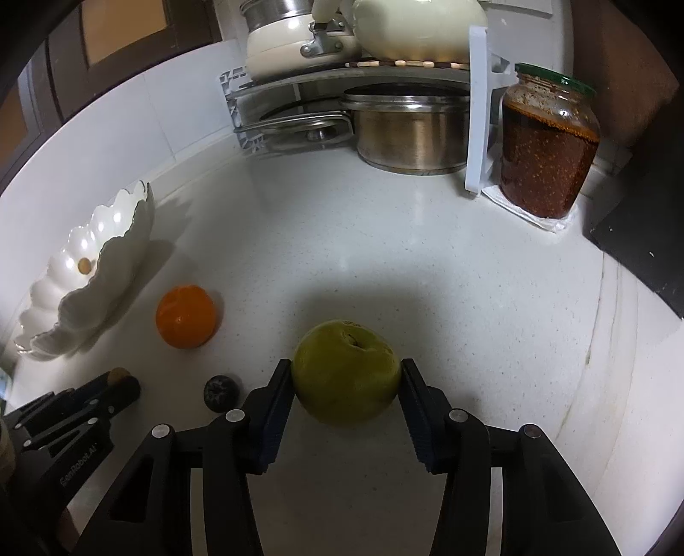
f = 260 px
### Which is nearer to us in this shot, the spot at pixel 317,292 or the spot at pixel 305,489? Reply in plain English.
Of the spot at pixel 305,489 and the spot at pixel 317,292, the one nearer the lens is the spot at pixel 305,489.

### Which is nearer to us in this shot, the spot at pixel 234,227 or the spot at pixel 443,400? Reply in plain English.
Of the spot at pixel 443,400 and the spot at pixel 234,227, the one nearer the lens is the spot at pixel 443,400.

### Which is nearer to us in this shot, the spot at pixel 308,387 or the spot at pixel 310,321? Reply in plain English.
Of the spot at pixel 310,321 and the spot at pixel 308,387, the one nearer the lens is the spot at pixel 308,387.

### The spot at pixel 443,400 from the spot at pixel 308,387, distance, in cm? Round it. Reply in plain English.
Straight-line distance, the spot at pixel 443,400 to the spot at pixel 308,387: 5cm.

